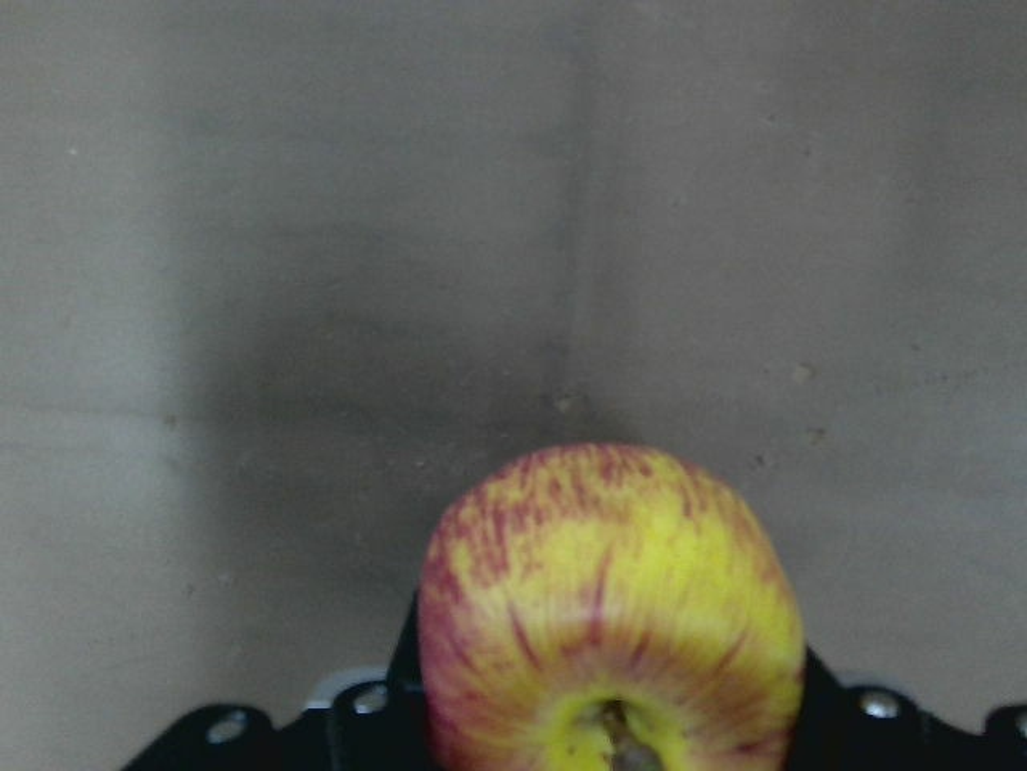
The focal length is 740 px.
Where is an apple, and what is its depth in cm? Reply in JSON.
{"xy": [612, 625], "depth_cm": 10.5}
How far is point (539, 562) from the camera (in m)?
0.109
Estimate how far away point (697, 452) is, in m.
0.155
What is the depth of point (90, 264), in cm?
15.5
